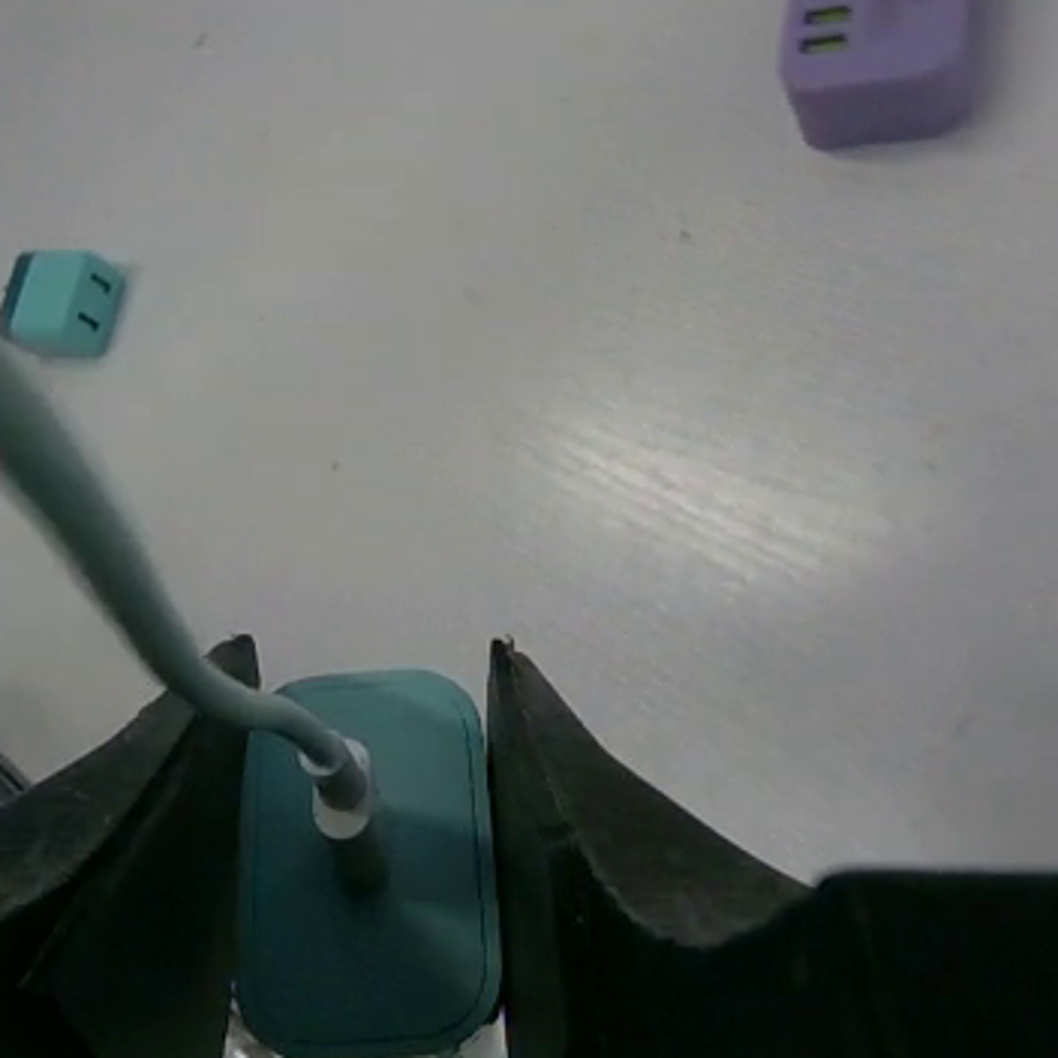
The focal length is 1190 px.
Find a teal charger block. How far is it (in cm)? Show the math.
Location: (61, 311)
Endpoints: (6, 287), (116, 317)
Apparent span = √((116 - 6)² + (317 - 287)²) = 114 px
Actual span ≈ 5.1 cm
Depth = focal length · actual span / apparent span = 1190 · 5.1 / 114 = 53.2 cm
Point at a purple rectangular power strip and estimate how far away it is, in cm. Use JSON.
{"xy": [882, 25], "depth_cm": 32.7}
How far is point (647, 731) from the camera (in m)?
0.336
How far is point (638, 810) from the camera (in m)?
0.091
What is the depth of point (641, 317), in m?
0.376
